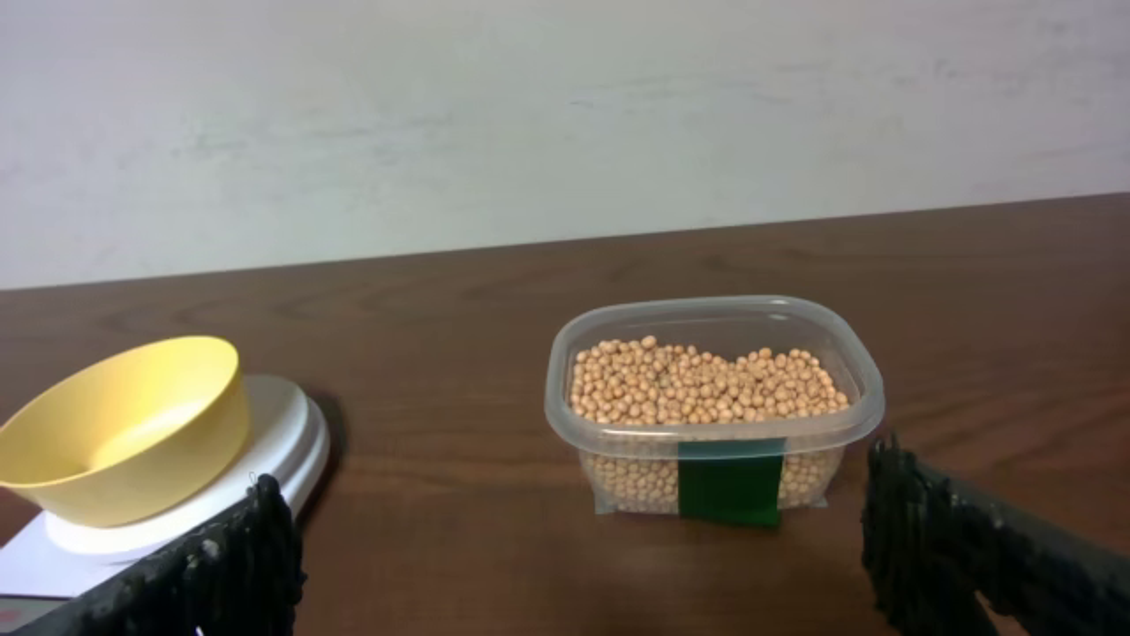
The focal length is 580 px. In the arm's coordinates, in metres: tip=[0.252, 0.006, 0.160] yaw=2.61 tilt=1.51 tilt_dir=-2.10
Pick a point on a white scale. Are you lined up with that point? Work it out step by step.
White scale: at (60, 557)
Going straight down, the gripper lands: below the picture
Error right in the picture: about -0.275 m
Error up in the picture: about 0.132 m
Picture right, in the arm's axes = (cos(yaw), sin(yaw)) = (cos(2.61), sin(2.61)) = (-0.862, 0.507)
Picture up, in the arm's axes = (-sin(yaw), cos(yaw)) = (-0.507, -0.862)
Move = error right * picture right + error up * picture up = -0.275 * (-0.862, 0.507) + 0.132 * (-0.507, -0.862) = (0.170, -0.253) m
Target = tip + move = (0.252, 0.006) + (0.170, -0.253) = (0.422, -0.247) m
Distance to move = sqrt(0.170^2 + (-0.253)^2) = 0.305 m
Lined up (within 0.02 m)? 0.305 >= 0.02, so no
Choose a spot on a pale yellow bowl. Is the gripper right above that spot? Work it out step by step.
Pale yellow bowl: at (131, 433)
Going straight down, the gripper lands: below the picture
Error right in the picture: about -0.270 m
Error up in the picture: about 0.196 m
Picture right, in the arm's axes = (cos(yaw), sin(yaw)) = (cos(2.61), sin(2.61)) = (-0.862, 0.507)
Picture up, in the arm's axes = (-sin(yaw), cos(yaw)) = (-0.507, -0.862)
Move = error right * picture right + error up * picture up = -0.270 * (-0.862, 0.507) + 0.196 * (-0.507, -0.862) = (0.133, -0.306) m
Target = tip + move = (0.252, 0.006) + (0.133, -0.306) = (0.385, -0.300) m
Distance to move = sqrt(0.133^2 + (-0.306)^2) = 0.334 m
Lined up (within 0.02 m)? 0.334 >= 0.02, so no
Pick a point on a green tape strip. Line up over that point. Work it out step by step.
Green tape strip: at (728, 486)
Going straight down, the gripper lands: below the picture
Error right in the picture: about 0.067 m
Error up in the picture: about 0.135 m
Picture right, in the arm's axes = (cos(yaw), sin(yaw)) = (cos(2.61), sin(2.61)) = (-0.862, 0.507)
Picture up, in the arm's axes = (-sin(yaw), cos(yaw)) = (-0.507, -0.862)
Move = error right * picture right + error up * picture up = 0.067 * (-0.862, 0.507) + 0.135 * (-0.507, -0.862) = (-0.126, -0.082) m
Target = tip + move = (0.252, 0.006) + (-0.126, -0.082) = (0.126, -0.076) m
Distance to move = sqrt((-0.126)^2 + (-0.082)^2) = 0.150 m
Lined up before the move (within 0.02 m)? 0.150 >= 0.02, so no
